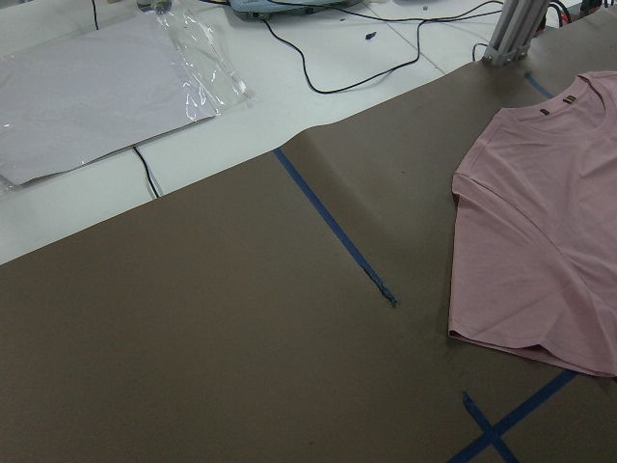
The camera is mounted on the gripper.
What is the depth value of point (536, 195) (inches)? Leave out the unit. 21.7
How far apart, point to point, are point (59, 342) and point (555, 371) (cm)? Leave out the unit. 48.7
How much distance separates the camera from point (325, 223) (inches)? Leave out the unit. 20.5
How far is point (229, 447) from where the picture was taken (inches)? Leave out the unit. 15.5
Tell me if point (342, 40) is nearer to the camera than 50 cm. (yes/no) No.
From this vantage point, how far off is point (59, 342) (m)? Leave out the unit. 0.439
